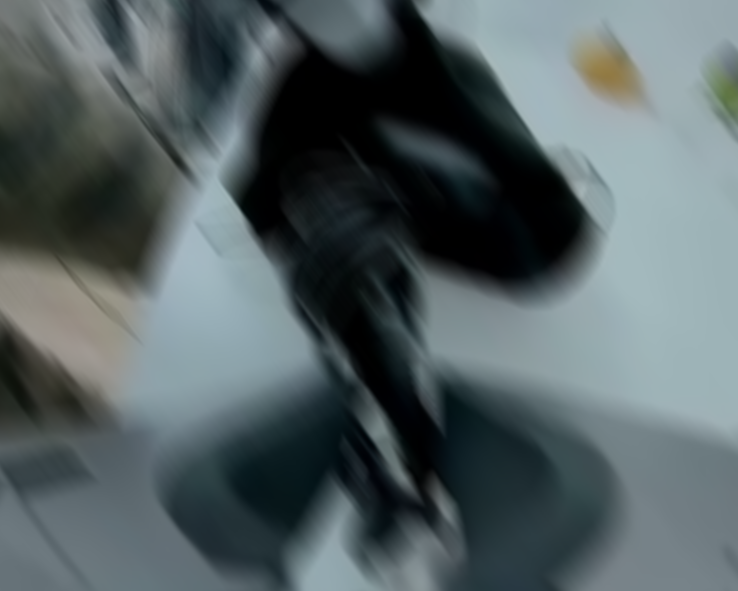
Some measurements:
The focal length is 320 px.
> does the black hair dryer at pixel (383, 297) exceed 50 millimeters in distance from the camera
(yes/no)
Yes
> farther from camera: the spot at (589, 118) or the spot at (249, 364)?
The spot at (589, 118)
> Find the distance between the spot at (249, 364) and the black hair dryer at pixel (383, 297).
About 84 millimeters
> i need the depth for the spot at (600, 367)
About 159 millimeters
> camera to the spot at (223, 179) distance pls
About 222 millimeters
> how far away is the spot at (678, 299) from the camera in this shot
About 179 millimeters
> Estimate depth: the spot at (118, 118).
About 195 millimeters
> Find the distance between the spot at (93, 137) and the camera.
About 178 millimeters
